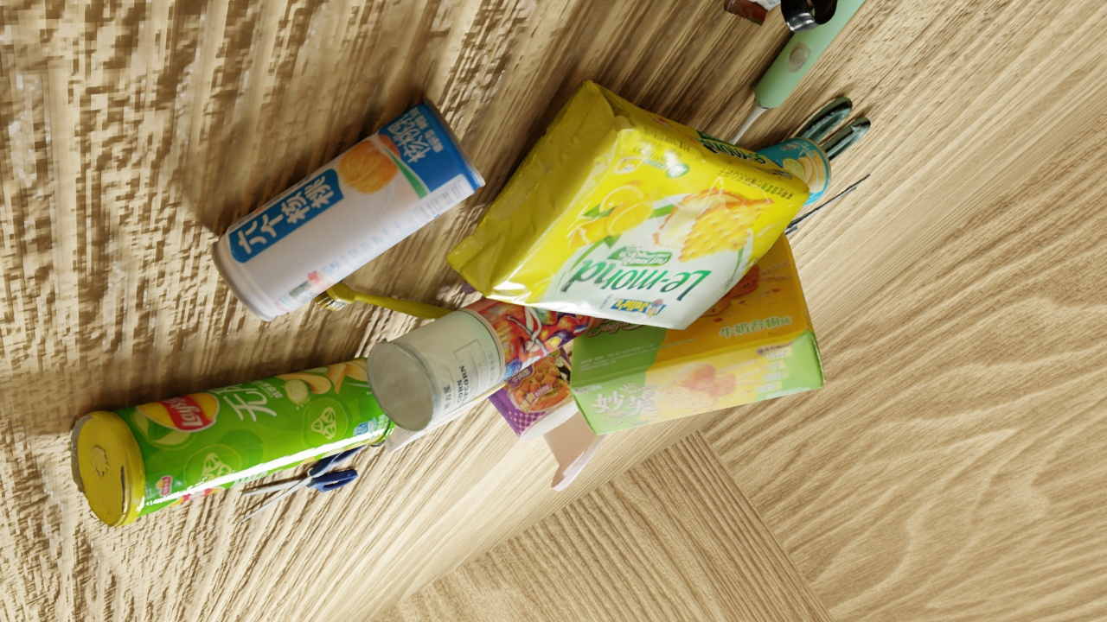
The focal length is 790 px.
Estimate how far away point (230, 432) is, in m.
0.52
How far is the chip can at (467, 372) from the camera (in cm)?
64.4
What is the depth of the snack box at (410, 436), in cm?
80.0
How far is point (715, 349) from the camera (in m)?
0.69
